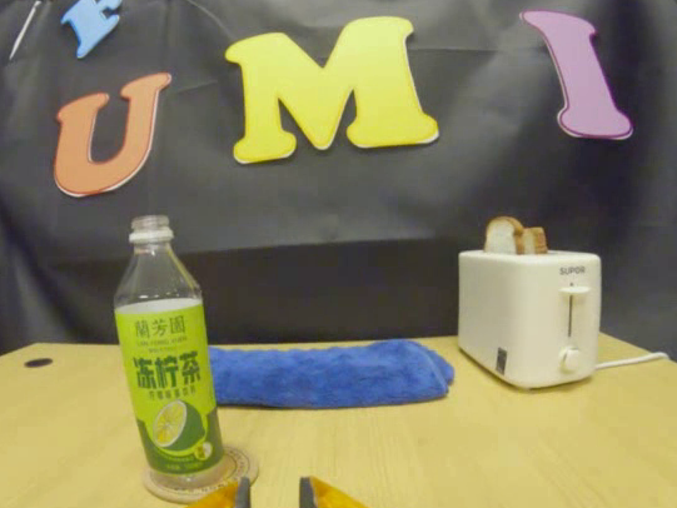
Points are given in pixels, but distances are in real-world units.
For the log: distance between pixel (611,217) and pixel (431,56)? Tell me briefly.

Just about 0.427 m.

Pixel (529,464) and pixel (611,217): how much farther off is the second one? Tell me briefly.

0.349 m.

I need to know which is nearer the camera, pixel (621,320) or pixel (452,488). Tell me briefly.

Pixel (452,488), I think.

